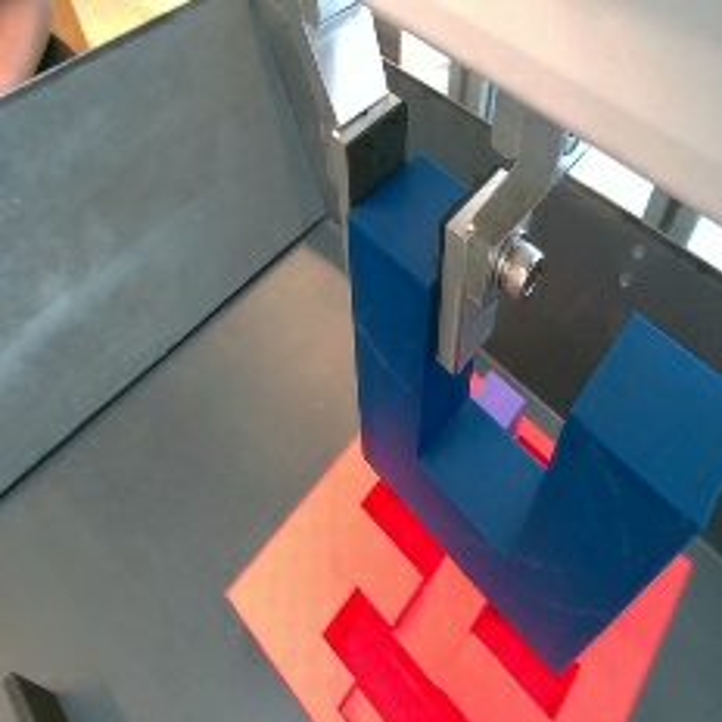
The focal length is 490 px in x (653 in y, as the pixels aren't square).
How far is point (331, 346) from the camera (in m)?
0.491
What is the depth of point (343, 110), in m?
0.129
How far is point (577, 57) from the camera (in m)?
0.066
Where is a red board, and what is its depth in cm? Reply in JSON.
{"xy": [399, 661], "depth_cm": 34.6}
